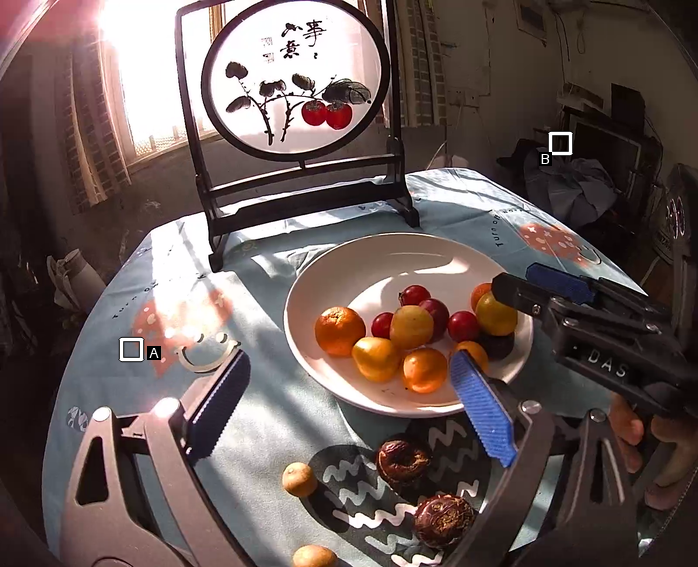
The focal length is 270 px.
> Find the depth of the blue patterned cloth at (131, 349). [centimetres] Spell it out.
twenty-five centimetres
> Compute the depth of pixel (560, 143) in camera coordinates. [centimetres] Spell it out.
ninety-nine centimetres
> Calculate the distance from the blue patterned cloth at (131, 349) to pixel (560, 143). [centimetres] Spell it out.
one hundred eighty-two centimetres
